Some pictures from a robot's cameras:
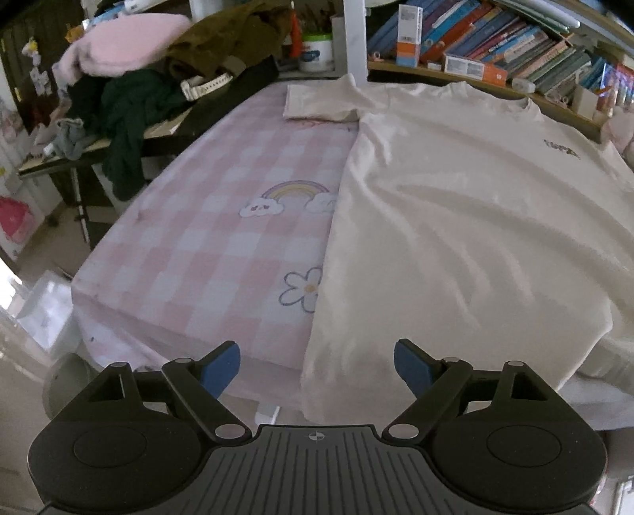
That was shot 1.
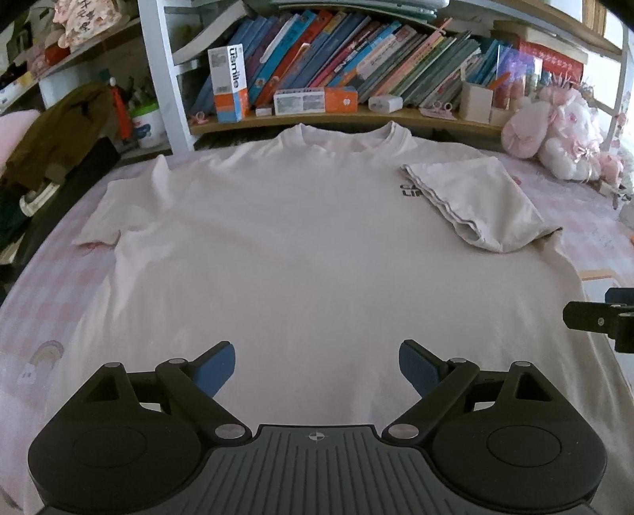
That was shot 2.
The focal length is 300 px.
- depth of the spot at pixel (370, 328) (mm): 207
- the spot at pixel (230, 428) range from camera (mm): 60
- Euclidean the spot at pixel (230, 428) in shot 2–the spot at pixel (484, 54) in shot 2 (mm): 655
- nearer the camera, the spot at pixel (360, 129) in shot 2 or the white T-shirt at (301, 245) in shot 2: white T-shirt at (301, 245) in shot 2
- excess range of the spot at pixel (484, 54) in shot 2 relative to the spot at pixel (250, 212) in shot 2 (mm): 67
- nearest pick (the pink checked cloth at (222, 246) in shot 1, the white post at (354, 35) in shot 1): pink checked cloth
